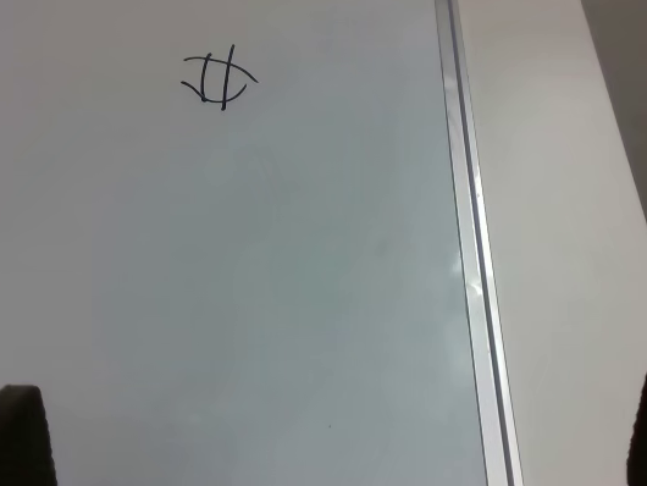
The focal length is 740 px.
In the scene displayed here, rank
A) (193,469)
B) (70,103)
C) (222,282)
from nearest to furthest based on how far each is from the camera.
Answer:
(193,469) → (222,282) → (70,103)

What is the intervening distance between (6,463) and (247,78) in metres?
0.462

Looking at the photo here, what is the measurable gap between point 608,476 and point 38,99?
16.34 inches

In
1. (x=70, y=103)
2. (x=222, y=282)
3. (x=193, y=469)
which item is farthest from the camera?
(x=70, y=103)

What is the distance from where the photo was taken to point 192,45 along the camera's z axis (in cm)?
55.1

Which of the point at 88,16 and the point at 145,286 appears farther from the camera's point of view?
the point at 88,16

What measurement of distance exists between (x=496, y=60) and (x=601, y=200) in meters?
0.146

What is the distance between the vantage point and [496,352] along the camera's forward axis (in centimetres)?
41.1

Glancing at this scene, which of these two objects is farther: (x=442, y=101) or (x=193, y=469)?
(x=442, y=101)

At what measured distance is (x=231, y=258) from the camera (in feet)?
1.429

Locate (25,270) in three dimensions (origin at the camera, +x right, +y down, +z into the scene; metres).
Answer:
(-0.166, 0.015, 0.417)

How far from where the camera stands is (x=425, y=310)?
0.424 meters

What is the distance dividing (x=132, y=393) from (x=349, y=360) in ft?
0.374

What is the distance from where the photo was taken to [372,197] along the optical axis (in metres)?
0.474

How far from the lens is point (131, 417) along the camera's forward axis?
1.211ft

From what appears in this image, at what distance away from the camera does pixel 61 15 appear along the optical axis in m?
0.560

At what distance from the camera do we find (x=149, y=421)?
36.9 cm

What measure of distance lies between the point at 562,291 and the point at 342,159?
0.162m

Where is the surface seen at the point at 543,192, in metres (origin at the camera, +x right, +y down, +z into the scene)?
(0.145, -0.033, 0.490)

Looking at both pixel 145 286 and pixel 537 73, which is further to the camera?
pixel 537 73

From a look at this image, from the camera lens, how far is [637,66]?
35.02 inches

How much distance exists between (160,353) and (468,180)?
22.8 cm

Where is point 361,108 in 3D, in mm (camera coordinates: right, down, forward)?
(27, -94, 524)
